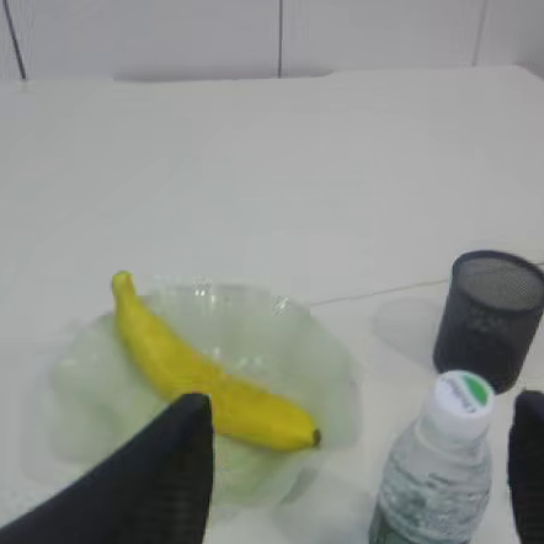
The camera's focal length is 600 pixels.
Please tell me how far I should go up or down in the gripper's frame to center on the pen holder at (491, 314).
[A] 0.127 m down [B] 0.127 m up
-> A
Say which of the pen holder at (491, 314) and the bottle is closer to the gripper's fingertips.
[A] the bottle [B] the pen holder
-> A
